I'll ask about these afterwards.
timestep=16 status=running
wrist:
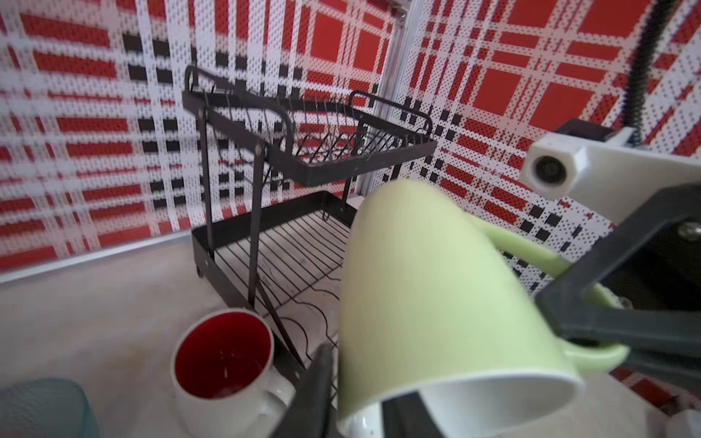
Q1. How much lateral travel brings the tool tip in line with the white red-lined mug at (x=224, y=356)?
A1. Taken left-right from the claw, the white red-lined mug at (x=224, y=356) is located 5.8 in left.

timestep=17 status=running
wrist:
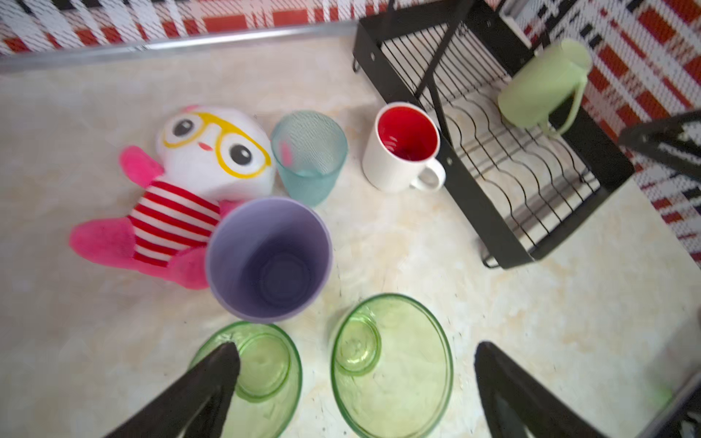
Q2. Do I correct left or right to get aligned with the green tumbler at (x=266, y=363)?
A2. In the photo, the green tumbler at (x=266, y=363) is found to the left of the gripper.

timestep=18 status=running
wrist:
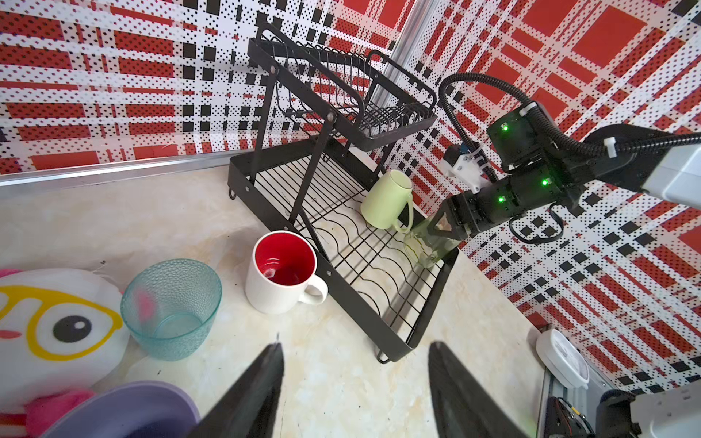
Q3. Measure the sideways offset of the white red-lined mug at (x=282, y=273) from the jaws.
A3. The left/right gap between the gripper fingers and the white red-lined mug at (x=282, y=273) measures 4.5 in left.

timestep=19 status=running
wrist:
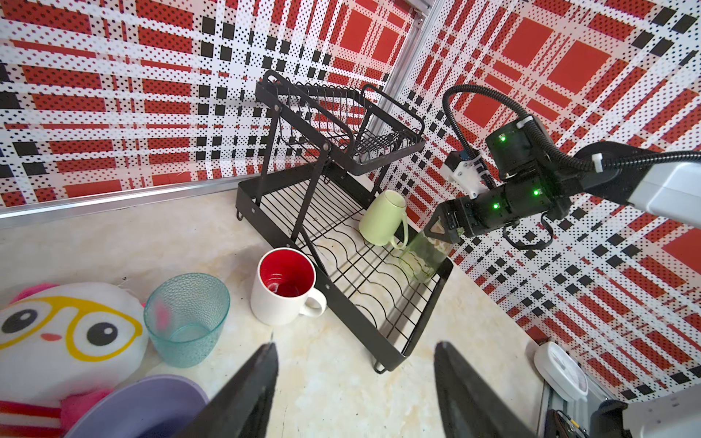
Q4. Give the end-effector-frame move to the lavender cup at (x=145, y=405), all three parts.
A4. Your fingertips get to the lavender cup at (x=145, y=405) if you move the hand 6.9 in left, 5.4 in down and 2.1 in forward.

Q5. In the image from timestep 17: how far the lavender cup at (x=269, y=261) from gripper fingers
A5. From the end effector fingertips to the lavender cup at (x=269, y=261) it is 8.9 in.

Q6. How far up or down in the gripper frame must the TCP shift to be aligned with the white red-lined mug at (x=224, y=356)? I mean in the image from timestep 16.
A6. In the eye-in-hand camera, the up/down gap between the gripper's aim and the white red-lined mug at (x=224, y=356) is 6.6 in down.

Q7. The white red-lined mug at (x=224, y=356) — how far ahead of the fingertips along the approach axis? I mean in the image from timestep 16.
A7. Ignoring sideways offset, the white red-lined mug at (x=224, y=356) is ahead of the fingertips along the tool axis by 4.6 in.

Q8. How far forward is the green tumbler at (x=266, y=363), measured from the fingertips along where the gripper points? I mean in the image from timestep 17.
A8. In the gripper's forward direction, the gap from the tips to the green tumbler at (x=266, y=363) measures 4.2 in.

